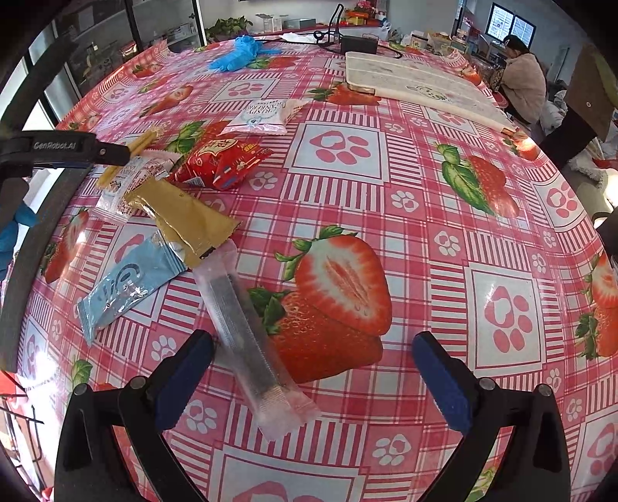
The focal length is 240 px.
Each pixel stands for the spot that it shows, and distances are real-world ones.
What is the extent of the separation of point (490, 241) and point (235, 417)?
0.626 feet

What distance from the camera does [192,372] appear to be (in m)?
0.08

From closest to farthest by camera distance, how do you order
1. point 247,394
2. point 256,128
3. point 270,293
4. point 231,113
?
point 247,394 < point 270,293 < point 256,128 < point 231,113

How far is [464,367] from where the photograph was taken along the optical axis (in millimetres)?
71

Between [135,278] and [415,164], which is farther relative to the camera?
[415,164]

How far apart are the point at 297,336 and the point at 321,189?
0.09 meters

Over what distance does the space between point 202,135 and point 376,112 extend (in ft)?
0.56

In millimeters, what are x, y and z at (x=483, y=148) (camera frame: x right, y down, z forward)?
(185, -125, 185)

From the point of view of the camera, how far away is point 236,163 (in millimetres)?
128

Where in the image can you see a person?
(522, 77)

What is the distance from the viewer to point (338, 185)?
0.497 feet

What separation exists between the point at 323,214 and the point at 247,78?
0.27 meters

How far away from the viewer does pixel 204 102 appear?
0.22 meters

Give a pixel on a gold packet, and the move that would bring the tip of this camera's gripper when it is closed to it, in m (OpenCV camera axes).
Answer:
(185,220), offset (-0.074, -0.062, -0.006)

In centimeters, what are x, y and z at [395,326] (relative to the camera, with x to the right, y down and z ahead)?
(4.3, 3.2, 11.3)

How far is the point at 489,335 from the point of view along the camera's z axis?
108mm

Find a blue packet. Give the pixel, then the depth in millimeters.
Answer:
(124, 286), 108 millimeters

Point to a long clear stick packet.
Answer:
[251, 340]

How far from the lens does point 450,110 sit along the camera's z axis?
209 mm

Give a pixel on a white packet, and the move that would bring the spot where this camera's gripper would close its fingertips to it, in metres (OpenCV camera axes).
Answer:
(263,116), offset (-0.040, -0.153, 0.031)

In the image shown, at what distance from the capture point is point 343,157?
6.43 inches

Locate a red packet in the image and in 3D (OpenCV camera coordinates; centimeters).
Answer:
(220, 162), at (-5.4, -6.0, 12.4)

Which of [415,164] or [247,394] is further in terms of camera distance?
[415,164]
